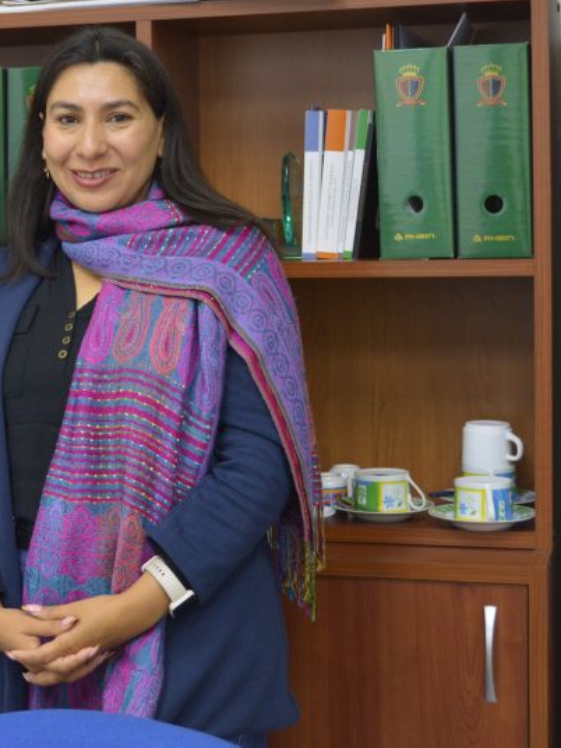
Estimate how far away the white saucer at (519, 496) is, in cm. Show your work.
Opposite edges: (428, 497), (535, 495)
Real span ≈ 18.3 cm
Span in the image = √((535 - 428)² + (497 - 495)²) = 107 px
Focal length ≈ 1290 px
Distance = focal length · real span / span in the image = 1290 · 18.3 / 107 = 220.6 cm
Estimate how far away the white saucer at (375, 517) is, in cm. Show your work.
Opposite edges: (338, 505), (420, 516)
Real span ≈ 13.8 cm
Span in the image = √((420 - 338)² + (516 - 505)²) = 83 px
Distance = focal length · real span / span in the image = 1290 · 13.8 / 83 = 214.5 cm
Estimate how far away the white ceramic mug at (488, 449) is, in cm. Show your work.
Opposite edges: (461, 449), (524, 449)
Real span ≈ 10.6 cm
Span in the image = 524 - 461 = 63 px
Distance = focal length · real span / span in the image = 1290 · 10.6 / 63 = 217.0 cm
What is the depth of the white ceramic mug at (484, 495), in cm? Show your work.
Opposite edges: (453, 498), (515, 498)
Real span ≈ 9.8 cm
Span in the image = 515 - 453 = 62 px
Distance = focal length · real span / span in the image = 1290 · 9.8 / 62 = 203.9 cm
